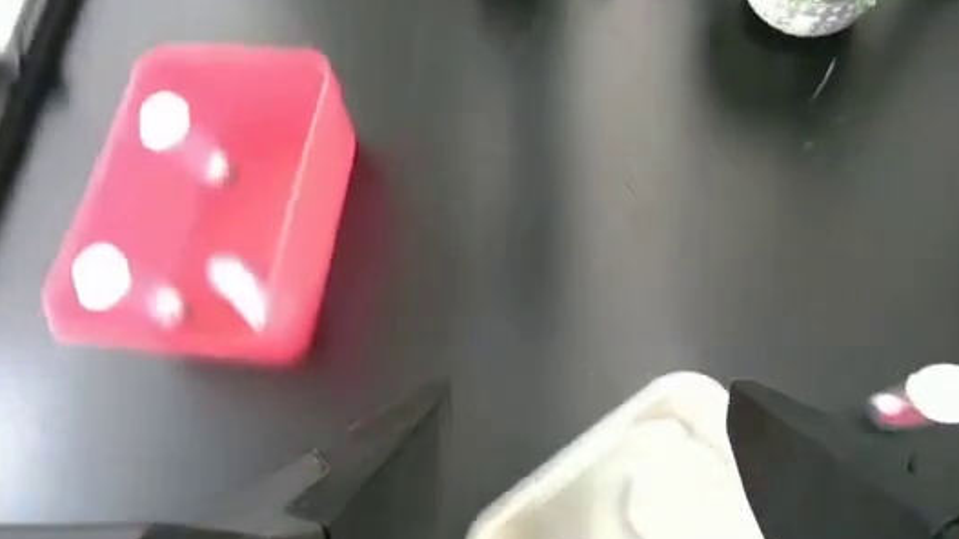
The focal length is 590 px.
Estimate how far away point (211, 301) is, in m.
0.38
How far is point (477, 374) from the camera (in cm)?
35.2
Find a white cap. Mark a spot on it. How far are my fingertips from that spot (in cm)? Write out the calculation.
Where the fingertips would meet: at (594, 403), depth ≈ 11.0 cm
White cap: at (945, 388), depth ≈ 26.7 cm
Forward = object depth − fingertip depth = 26.7 − 11.0 = 15.7 cm
Right of the fingertips ≈ 17.5 cm
Down from the fingertips ≈ 2.1 cm
Straight-line distance = √(forward² + right² + down²) = √(15.7² + 17.5² + 2.1²) = 23.6 cm
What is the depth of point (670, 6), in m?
0.43
